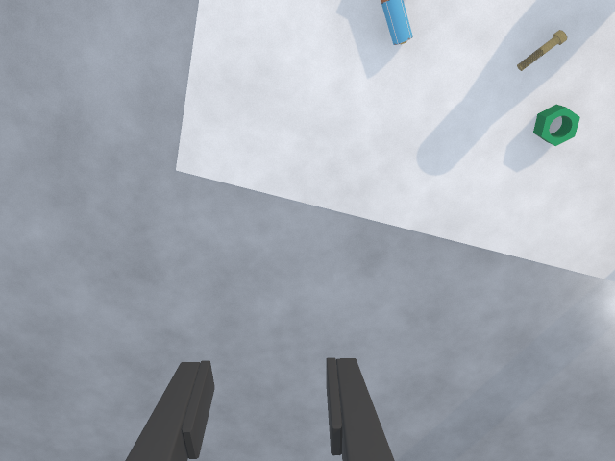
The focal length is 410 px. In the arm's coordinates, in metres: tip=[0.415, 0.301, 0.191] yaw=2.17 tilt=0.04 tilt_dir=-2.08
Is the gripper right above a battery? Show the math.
Battery: at (397, 21)
Where the gripper would land: (296, 136)
Error right in the image ~ 0.072 m
Error up in the image ~ 0.080 m
Image right, in the arm's axes = (cos(yaw), sin(yaw)) = (cos(2.17), sin(2.17)) = (-0.564, 0.826)
Image up, in the arm's axes = (-sin(yaw), cos(yaw)) = (-0.826, -0.564)
Move = error right * image right + error up * image up = 0.072 * (-0.564, 0.826) + 0.080 * (-0.826, -0.564) = (-0.107, 0.014) m
Goal = tip + move = (0.415, 0.301) + (-0.107, 0.014) = (0.308, 0.315) m
Length of the move = sqrt((-0.107)**2 + 0.014**2) = 0.108 m
Lined up (within 0.02 m)? 0.108 >= 0.02, so no
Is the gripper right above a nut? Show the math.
Nut: at (563, 131)
Where the gripper would land: (296, 136)
Error right in the image ~ 0.209 m
Error up in the image ~ 0.001 m
Image right, in the arm's axes = (cos(yaw), sin(yaw)) = (cos(2.17), sin(2.17)) = (-0.564, 0.826)
Image up, in the arm's axes = (-sin(yaw), cos(yaw)) = (-0.826, -0.564)
Move = error right * image right + error up * image up = 0.209 * (-0.564, 0.826) + 0.001 * (-0.826, -0.564) = (-0.119, 0.172) m
Goal = tip + move = (0.415, 0.301) + (-0.119, 0.172) = (0.296, 0.473) m
Length of the move = sqrt((-0.119)**2 + 0.172**2) = 0.209 m
Lined up (within 0.02 m)? 0.209 >= 0.02, so no
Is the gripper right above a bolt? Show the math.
Bolt: at (555, 40)
Where the gripper would land: (296, 136)
Error right in the image ~ 0.187 m
Error up in the image ~ 0.066 m
Image right, in the arm's axes = (cos(yaw), sin(yaw)) = (cos(2.17), sin(2.17)) = (-0.564, 0.826)
Image up, in the arm's axes = (-sin(yaw), cos(yaw)) = (-0.826, -0.564)
Move = error right * image right + error up * image up = 0.187 * (-0.564, 0.826) + 0.066 * (-0.826, -0.564) = (-0.160, 0.117) m
Goal = tip + move = (0.415, 0.301) + (-0.160, 0.117) = (0.255, 0.418) m
Length of the move = sqrt((-0.160)**2 + 0.117**2) = 0.198 m
Lined up (within 0.02 m)? 0.198 >= 0.02, so no
